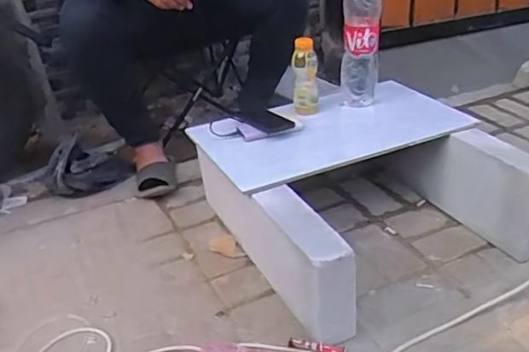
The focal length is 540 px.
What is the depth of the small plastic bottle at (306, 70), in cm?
127.1
